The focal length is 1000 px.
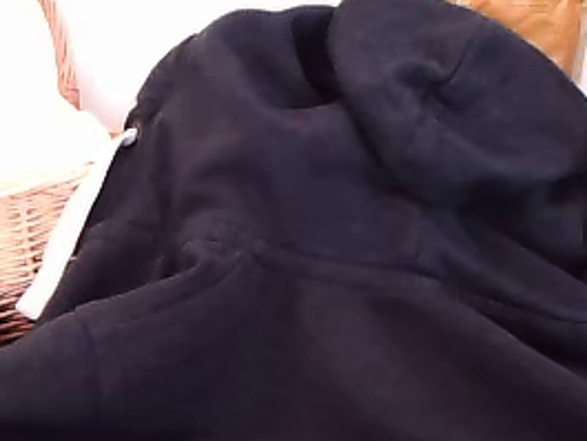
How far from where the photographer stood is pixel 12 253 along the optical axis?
63.5 cm

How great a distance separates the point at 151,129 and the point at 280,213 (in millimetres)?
122

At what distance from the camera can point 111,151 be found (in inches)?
25.65

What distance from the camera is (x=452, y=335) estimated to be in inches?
20.74

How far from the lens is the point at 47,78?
0.754 metres

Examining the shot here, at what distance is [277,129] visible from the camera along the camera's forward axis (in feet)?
1.930

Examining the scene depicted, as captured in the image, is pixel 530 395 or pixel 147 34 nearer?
pixel 530 395

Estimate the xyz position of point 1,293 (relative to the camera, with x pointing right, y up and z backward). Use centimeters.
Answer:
(-18.7, -4.7, -63.1)

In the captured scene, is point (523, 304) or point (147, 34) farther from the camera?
point (147, 34)

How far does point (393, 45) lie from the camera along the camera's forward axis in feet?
2.014

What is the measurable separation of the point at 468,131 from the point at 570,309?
4.87 inches

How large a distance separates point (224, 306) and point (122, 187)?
14.4 centimetres

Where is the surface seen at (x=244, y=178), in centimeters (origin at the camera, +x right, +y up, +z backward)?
(-2.8, 2.4, -58.5)

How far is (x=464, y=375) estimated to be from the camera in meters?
0.514

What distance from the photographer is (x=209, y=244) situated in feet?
1.814

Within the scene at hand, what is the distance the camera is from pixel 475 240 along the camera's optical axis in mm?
580

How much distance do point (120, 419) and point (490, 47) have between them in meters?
0.314

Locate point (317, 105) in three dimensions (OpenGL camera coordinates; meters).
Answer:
(0.015, 0.071, -0.625)

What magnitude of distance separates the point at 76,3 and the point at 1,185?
0.617 ft

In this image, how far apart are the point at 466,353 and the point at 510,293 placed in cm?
4.9
